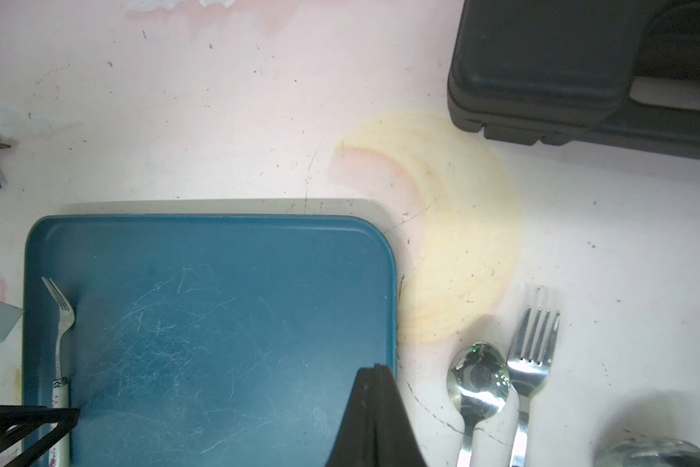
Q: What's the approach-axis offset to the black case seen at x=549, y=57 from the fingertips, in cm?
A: ~7 cm
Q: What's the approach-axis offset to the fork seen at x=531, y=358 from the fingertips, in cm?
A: ~5 cm
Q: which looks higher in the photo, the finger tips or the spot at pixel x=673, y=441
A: The finger tips
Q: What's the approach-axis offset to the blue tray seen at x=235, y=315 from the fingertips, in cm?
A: ~10 cm
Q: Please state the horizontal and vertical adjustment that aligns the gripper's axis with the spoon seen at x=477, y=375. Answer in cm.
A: Right: 6 cm, then down: 5 cm
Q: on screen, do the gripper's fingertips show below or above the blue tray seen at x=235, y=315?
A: Below
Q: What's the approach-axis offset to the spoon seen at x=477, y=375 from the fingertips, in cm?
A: ~4 cm
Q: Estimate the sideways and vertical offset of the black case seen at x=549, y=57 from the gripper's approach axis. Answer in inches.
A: Right: 3 in, then up: 4 in
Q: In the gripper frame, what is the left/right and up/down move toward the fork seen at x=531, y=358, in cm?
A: Right: 10 cm, then down: 5 cm
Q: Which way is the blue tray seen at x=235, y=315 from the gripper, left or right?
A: Left
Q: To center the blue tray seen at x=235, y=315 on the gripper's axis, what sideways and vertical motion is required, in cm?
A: Left: 11 cm, then down: 7 cm
